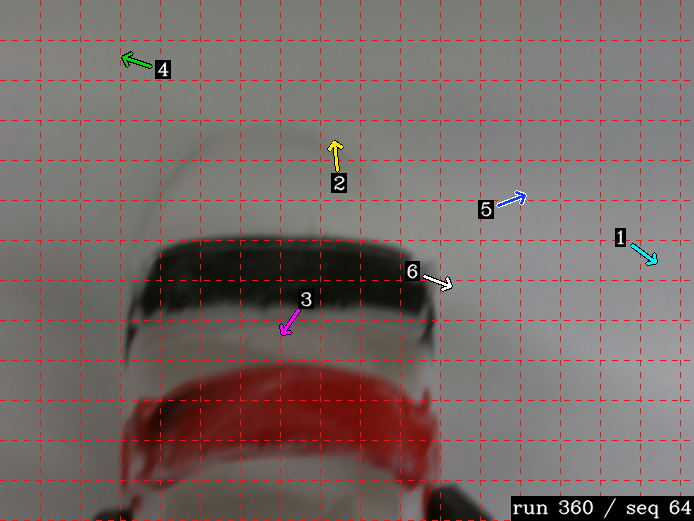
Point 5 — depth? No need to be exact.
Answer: Approximately 15cm.
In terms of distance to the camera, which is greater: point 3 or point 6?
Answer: Point 6.
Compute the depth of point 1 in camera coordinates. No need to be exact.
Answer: Approximately 15cm.
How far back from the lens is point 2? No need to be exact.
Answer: Approximately 14cm.
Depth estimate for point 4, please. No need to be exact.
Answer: Approximately 14cm.
